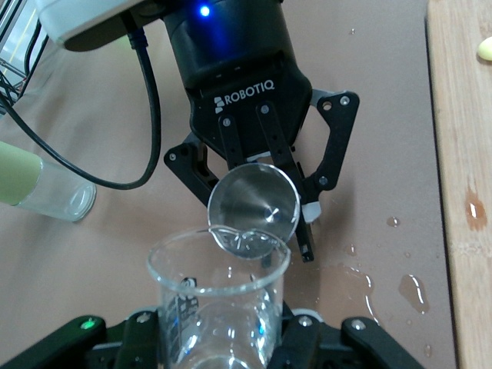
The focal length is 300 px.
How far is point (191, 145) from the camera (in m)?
0.203
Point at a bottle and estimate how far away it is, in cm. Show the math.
Position in the image: (36, 184)
Opposite edges: (32, 211), (50, 162)
Size in the image = sqrt((50 - 32)**2 + (211 - 162)**2) = 52 px
Real size ~ 7.0 cm
Depth = focal length * real size / size in the image = 300 * 7.0 / 52 = 40.4 cm
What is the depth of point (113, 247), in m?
0.389
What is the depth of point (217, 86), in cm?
18.5
